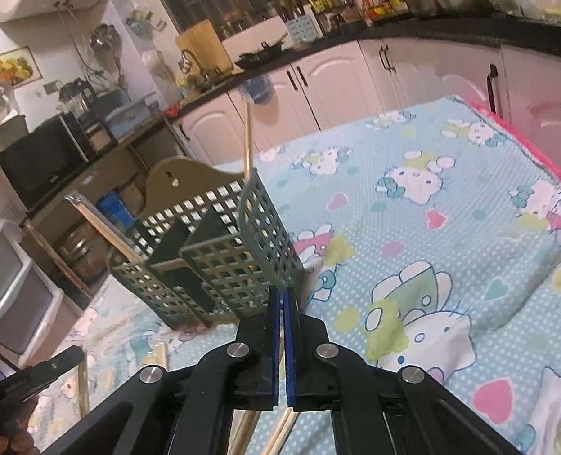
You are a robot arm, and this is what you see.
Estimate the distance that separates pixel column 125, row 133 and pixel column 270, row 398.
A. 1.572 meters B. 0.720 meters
A
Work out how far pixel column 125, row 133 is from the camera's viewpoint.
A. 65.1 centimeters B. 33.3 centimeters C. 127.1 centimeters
C
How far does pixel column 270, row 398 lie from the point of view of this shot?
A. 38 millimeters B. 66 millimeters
B
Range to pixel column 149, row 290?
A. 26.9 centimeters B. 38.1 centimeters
A
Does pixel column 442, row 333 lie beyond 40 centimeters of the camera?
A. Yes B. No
B
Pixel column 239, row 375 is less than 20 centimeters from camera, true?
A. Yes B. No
A
